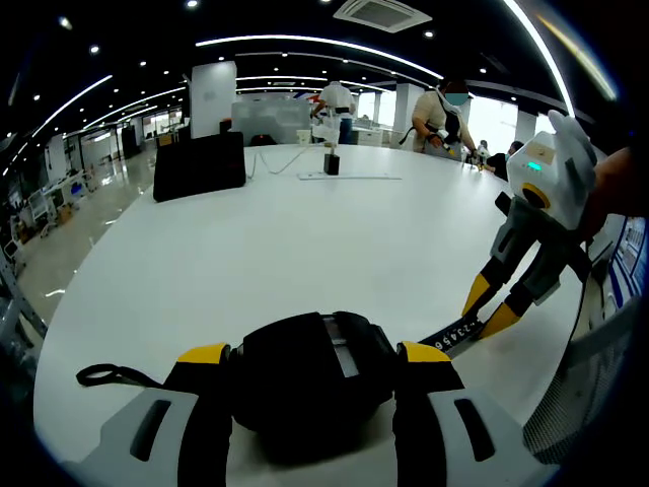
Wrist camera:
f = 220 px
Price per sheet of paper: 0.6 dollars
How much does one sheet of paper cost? 0.6 dollars
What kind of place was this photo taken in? A large open indoor workspace
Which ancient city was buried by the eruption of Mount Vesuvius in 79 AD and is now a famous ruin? Pompeii was buried by the eruption of Mount Vesuvius.
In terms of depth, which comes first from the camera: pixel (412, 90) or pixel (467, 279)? Pixel (467, 279).
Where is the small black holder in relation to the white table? The small black holder is on the white table, toward its far side.
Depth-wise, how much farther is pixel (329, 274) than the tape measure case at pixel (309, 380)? 179 millimetres.
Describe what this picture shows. A gripper holds a dark rounded object over a white table while a second gripper on the right holds a black strip with numbers on it, with people working in the background.
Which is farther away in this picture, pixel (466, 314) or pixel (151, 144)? Pixel (151, 144).
